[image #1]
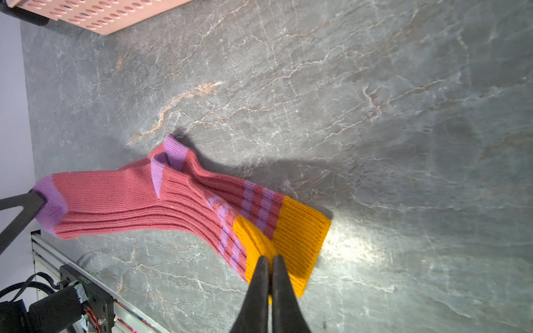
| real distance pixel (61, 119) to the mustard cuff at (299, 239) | 0.49 metres. |
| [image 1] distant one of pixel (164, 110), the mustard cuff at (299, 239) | Pixel (164, 110). |
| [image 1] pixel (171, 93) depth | 0.22 metres. |
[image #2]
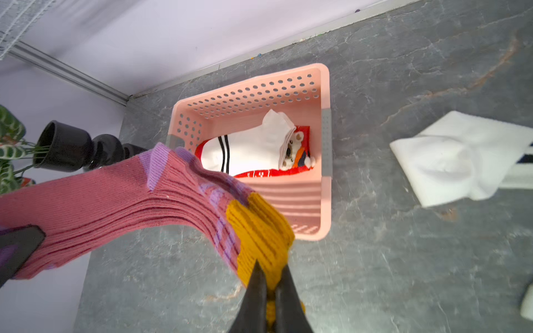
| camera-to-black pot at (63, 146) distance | 0.35 metres. |
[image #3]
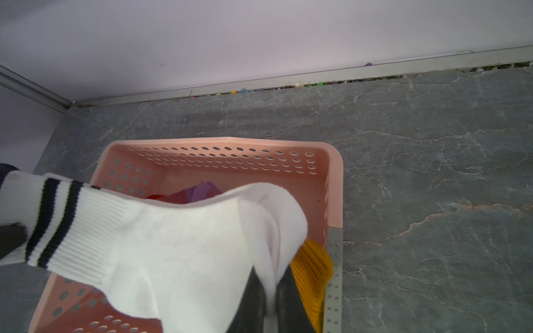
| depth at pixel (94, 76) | 0.40 metres. |
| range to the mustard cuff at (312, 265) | 0.12 metres. |
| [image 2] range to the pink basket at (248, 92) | 0.32 metres. |
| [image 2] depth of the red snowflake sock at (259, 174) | 0.32 metres. |
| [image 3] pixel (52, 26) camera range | 0.30 metres. |
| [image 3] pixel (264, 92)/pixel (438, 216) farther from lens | Pixel (264, 92). |
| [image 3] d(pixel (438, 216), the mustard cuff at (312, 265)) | 0.16 metres. |
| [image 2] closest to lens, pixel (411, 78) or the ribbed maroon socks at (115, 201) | The ribbed maroon socks at (115, 201). |
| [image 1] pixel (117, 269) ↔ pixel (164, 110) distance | 0.26 metres. |
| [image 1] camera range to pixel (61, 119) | 0.36 metres. |
